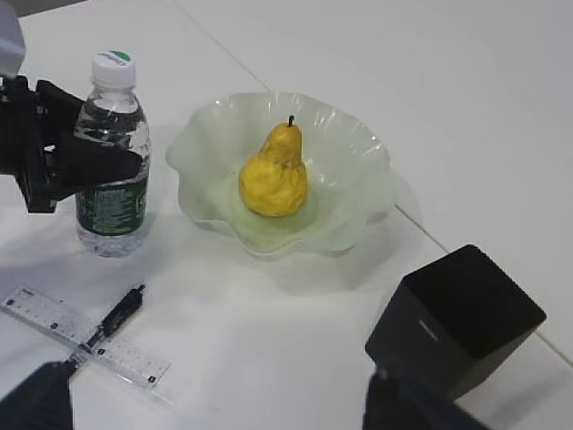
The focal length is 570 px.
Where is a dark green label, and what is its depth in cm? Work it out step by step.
Position in the image: (108, 209)
Endpoints: (78, 216), (145, 202)
Apparent size = sqrt((145 - 78)^2 + (216 - 202)^2) = 68 px
Physical size: about 5.9 cm
Distance from the camera = focal length * physical size / apparent size = 570 * 5.9 / 68 = 49.5 cm
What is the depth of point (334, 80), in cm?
73.3
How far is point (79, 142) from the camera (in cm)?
41.8
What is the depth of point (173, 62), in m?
0.735
